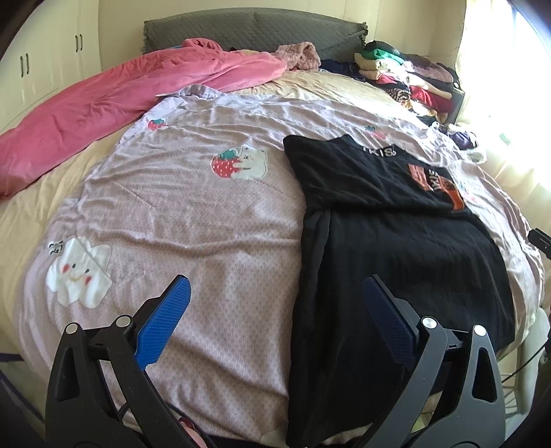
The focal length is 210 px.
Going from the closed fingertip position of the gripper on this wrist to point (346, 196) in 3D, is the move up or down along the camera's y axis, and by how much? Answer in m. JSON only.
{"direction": "up", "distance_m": 0.065}

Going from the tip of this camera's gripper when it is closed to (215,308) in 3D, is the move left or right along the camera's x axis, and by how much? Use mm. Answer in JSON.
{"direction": "left", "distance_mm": 51}

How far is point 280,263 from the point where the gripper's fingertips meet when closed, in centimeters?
7.5

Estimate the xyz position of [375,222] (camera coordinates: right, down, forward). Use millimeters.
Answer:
(130, 4, 254)

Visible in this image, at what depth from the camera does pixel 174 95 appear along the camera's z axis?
1.814 feet

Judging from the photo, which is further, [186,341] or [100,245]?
[100,245]

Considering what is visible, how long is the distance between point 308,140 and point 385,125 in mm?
341

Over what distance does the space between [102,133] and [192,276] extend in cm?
60.9

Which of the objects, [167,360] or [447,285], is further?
[447,285]

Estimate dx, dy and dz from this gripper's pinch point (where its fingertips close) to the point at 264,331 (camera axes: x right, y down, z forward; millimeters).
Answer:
(-8, 58, 28)

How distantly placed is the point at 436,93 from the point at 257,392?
2.138 m

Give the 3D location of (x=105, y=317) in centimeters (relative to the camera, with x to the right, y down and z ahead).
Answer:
(-16.8, 9.7, 14.2)

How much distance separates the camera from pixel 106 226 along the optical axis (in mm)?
222

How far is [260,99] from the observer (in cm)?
58.8

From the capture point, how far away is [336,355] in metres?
0.142

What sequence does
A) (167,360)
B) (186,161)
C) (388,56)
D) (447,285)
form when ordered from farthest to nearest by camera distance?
(388,56)
(186,161)
(447,285)
(167,360)

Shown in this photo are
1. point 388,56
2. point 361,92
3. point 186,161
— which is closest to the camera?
point 186,161

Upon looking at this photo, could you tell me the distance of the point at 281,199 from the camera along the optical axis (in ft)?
0.913

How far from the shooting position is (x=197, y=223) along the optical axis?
0.780 ft

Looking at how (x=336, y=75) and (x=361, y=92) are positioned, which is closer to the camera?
(x=361, y=92)

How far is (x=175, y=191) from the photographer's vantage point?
0.275 meters

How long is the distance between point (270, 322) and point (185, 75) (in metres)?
0.816

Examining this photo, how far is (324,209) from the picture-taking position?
24.9 cm

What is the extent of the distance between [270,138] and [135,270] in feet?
1.026

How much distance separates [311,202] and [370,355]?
0.185 m

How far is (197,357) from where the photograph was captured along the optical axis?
0.138 meters

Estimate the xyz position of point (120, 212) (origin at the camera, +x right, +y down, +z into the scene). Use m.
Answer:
(-0.217, -0.010, 0.240)
